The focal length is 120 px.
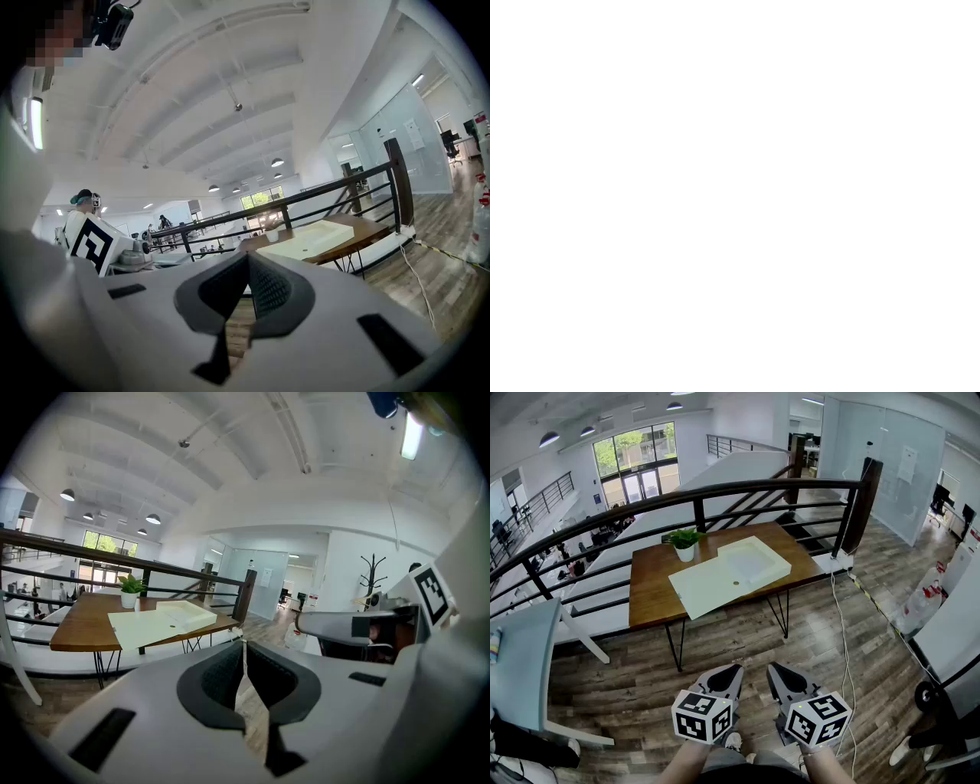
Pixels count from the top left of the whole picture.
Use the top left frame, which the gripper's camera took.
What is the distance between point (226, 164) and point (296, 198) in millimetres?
4873

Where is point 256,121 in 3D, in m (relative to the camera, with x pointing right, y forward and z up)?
(0.308, 3.487, 2.437)

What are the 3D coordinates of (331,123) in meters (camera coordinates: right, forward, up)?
(1.800, 1.948, 1.526)

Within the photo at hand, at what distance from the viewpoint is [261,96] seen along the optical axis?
259.9 cm

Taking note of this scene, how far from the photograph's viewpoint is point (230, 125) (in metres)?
3.308

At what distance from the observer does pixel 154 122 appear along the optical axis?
2164 millimetres

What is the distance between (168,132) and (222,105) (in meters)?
1.690

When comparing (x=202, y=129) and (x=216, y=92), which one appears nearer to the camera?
(x=216, y=92)

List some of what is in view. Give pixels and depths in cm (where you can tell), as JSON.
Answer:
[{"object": "table", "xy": [376, 233]}, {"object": "sheet", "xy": [294, 247], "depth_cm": 63.7}]

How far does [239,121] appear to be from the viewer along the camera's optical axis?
3.279m

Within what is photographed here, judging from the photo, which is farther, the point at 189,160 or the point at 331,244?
the point at 189,160

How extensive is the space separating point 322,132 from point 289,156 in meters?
3.070

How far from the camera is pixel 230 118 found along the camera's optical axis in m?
3.133

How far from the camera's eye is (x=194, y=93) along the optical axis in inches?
75.22

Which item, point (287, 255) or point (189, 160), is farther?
point (189, 160)

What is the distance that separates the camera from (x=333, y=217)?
2.828 feet

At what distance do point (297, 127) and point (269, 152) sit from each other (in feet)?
6.424

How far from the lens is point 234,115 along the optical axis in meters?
3.020
